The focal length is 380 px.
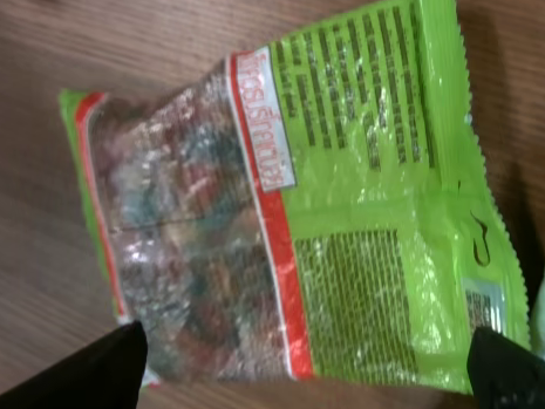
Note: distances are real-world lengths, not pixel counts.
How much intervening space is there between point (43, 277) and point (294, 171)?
16.2 centimetres

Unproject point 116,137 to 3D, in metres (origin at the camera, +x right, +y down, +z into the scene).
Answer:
(-0.056, -0.024, 0.144)

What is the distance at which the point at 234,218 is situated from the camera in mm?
133

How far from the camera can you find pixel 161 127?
13.6 centimetres

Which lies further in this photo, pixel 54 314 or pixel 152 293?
pixel 54 314

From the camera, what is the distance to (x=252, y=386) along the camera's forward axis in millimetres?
178

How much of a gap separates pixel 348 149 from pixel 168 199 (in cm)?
6.7

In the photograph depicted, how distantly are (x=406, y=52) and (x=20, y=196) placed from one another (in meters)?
0.199

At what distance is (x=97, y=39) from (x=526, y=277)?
20.1 centimetres

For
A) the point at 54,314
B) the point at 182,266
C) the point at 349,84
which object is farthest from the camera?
the point at 54,314

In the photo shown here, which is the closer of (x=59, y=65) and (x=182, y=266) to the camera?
(x=182, y=266)

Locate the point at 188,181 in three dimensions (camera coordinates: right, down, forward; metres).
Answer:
(-0.029, -0.008, 0.137)

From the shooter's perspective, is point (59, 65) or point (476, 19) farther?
point (59, 65)

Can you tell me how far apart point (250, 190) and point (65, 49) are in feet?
0.396

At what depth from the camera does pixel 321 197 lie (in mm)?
122

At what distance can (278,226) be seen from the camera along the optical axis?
0.422 ft

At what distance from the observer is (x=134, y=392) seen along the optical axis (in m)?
0.092

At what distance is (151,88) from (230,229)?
0.255 feet

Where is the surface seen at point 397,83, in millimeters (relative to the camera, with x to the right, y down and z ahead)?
(38, -36, 111)

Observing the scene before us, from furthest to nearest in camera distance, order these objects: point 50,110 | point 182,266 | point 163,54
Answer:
point 50,110 > point 163,54 > point 182,266

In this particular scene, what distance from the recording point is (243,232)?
133 millimetres

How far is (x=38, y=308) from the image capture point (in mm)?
217

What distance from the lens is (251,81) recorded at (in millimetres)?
122
